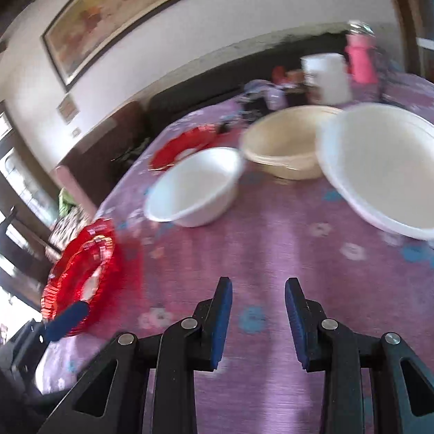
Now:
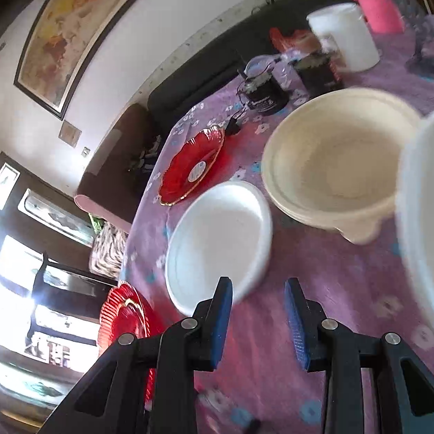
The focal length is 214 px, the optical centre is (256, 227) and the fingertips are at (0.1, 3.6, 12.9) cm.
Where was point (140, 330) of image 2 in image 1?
[102, 267]
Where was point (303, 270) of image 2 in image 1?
[257, 208]
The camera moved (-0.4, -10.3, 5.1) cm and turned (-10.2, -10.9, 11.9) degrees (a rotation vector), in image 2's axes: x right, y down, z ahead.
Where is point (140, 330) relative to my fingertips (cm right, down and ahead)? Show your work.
In image 1: (102, 267)
Lens distortion: too large to triangulate
Depth by eye ≈ 25.9 cm
Right of the camera ≈ -17.6 cm
Down from the camera ≈ 15.5 cm
Offset = (right, down, depth) - fingertips = (-17.6, 15.5, 25.9) - (0.1, 3.6, 12.9) = (-17.7, 11.9, 13.0) cm
If I closed now, would that point be between the fingertips? no
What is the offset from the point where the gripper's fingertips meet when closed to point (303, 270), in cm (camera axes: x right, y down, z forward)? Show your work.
In image 1: (257, 208)
Lens distortion: small
Without the rotation = (257, 208) rotated by (10.2, 10.9, -11.9) degrees = (290, 164)
Disparity in y = 164 - 270 = -106 px
Pixels from centre = 164 - 227 = -63 px
Depth = (focal length * move down - pixels from centre * move ahead) / disparity = (214 * (-10.3) - (-63) * 5.1) / (-106) = (-2204.2 - (-321.3)) / (-106) = -1882.9 / (-106) = 17.8 cm
Right of the camera ≈ 4.0 cm
Down from the camera ≈ 3.7 cm
Offset = (right, down, depth) - fingertips = (4.0, 3.7, 17.8) - (0.1, 3.6, 12.9) = (3.9, 0.1, 4.9) cm
If I closed now, would that point be between the fingertips? no
